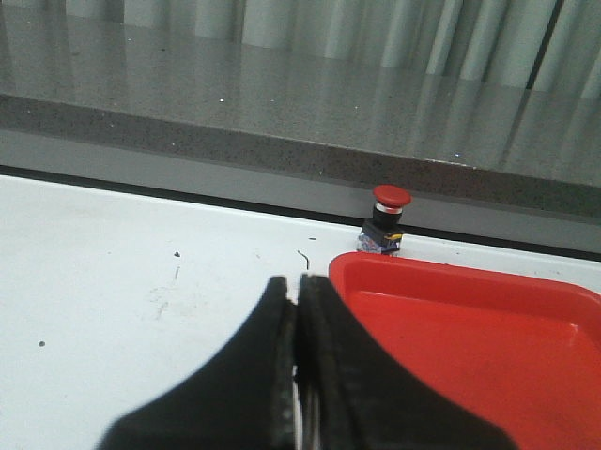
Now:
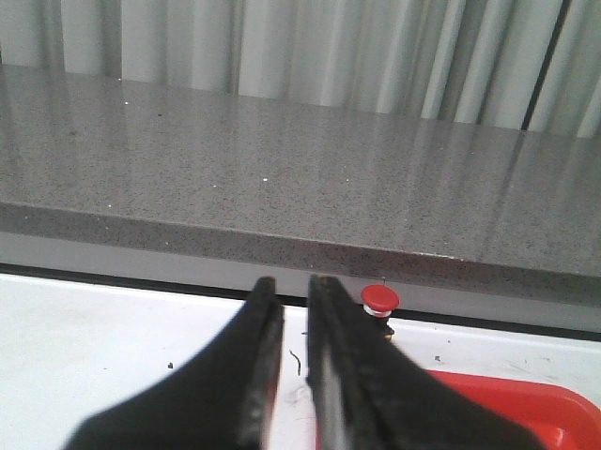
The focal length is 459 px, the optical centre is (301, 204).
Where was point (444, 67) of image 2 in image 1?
[452, 20]
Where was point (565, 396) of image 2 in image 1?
[580, 290]
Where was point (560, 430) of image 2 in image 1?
[574, 326]
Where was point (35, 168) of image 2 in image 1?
[37, 73]
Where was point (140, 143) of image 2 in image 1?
[144, 66]
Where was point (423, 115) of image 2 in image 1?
[428, 72]
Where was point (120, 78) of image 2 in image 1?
[122, 23]
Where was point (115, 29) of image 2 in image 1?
out of view
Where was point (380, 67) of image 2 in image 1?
[387, 17]
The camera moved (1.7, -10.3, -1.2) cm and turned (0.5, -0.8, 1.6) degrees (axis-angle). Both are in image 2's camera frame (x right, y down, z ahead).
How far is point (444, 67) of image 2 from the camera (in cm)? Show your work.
Same point in image 1: (452, 20)
Lens distortion: small
With the camera's turn undone = (452, 20) rotated by (-0.5, 0.8, -1.6) degrees = (453, 20)
Disparity in y = 20 - 67 = -47 px
Pixels from centre = 20 - 204 = -184 px
Depth = (focal length * move down - pixels from centre * move ahead) / disparity = (459 * (-10.3) - (-184) * (-1.2)) / (-47) = (-4727.7 - 220.8) / (-47) = -4948.5 / (-47) = 105.3 cm
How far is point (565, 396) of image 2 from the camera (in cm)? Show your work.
Same point in image 1: (580, 290)
Lens distortion: small
With the camera's turn undone = (580, 290) rotated by (-0.5, 0.8, -1.6) degrees = (592, 287)
Disparity in y = 287 - 396 = -109 px
Pixels from centre = 287 - 204 = 83 px
Depth = (focal length * move down - pixels from centre * move ahead) / disparity = (459 * (-10.3) - 83 * (-1.2)) / (-109) = (-4727.7 - (-99.6)) / (-109) = -4628.1 / (-109) = 42.5 cm
